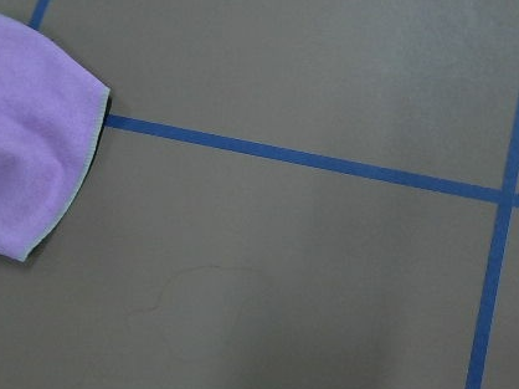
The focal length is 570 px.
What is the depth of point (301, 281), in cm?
41.6
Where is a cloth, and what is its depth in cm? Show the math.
Location: (22, 107)
Edge pixels: (26, 26), (26, 256)
Apparent size = 256 - 26 = 230 px
Actual size ≈ 18.0 cm
Depth = focal length * actual size / apparent size = 570 * 18.0 / 230 = 44.6 cm
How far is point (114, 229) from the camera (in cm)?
43.5
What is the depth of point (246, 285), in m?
0.42
